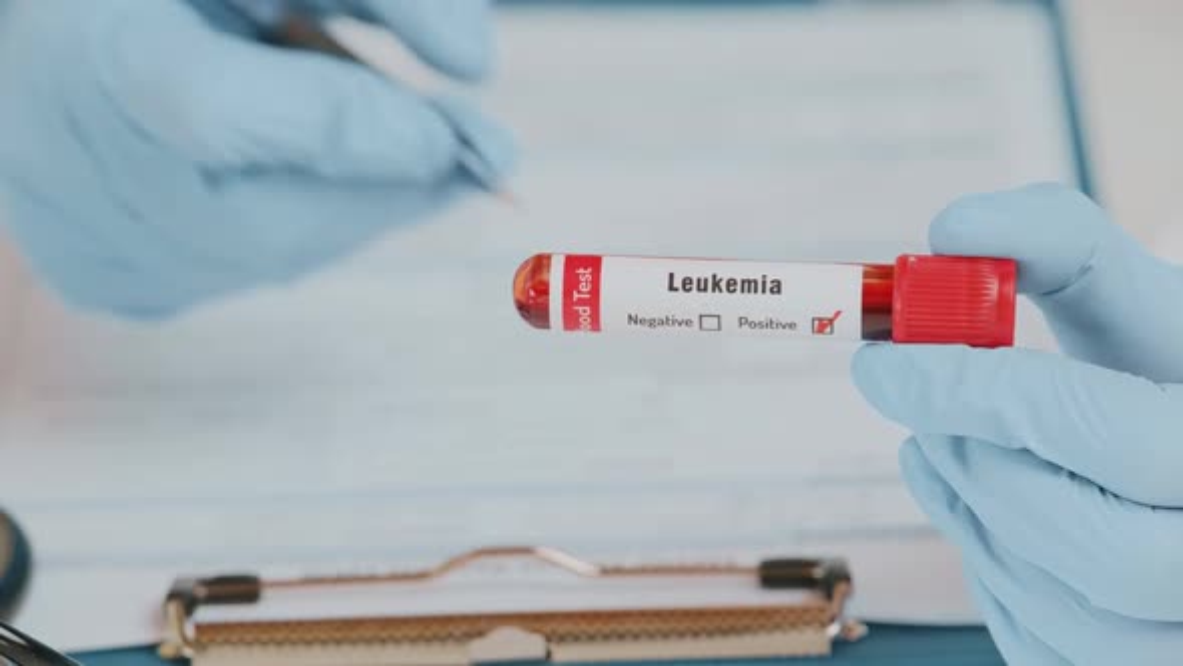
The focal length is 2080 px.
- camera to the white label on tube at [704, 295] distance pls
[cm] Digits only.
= 34.3
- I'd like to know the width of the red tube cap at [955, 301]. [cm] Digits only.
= 1.4
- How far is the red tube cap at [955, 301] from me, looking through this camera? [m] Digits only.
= 0.342
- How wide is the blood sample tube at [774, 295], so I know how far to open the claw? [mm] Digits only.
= 12
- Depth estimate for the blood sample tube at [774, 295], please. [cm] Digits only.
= 34.1
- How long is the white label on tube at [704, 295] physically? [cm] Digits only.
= 5.1
